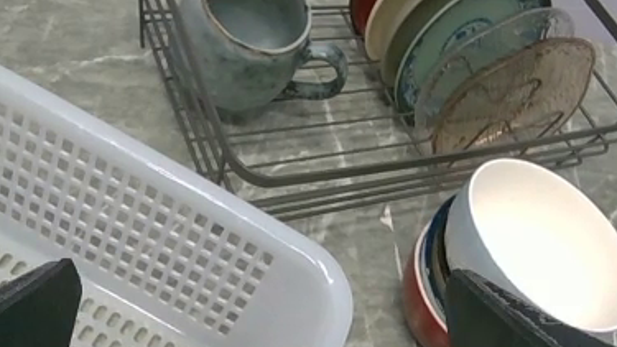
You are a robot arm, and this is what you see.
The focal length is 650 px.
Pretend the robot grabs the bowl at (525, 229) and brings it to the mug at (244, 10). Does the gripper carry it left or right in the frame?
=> Left.
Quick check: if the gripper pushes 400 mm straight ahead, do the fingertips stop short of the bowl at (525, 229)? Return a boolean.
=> False
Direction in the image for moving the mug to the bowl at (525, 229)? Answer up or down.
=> Down.
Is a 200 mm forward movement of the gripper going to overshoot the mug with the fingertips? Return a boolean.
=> False
